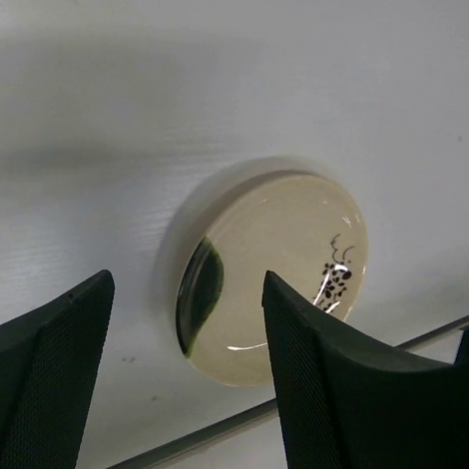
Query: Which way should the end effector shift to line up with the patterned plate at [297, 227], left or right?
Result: right
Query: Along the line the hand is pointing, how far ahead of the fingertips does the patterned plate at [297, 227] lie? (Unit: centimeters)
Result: 9.0 centimeters
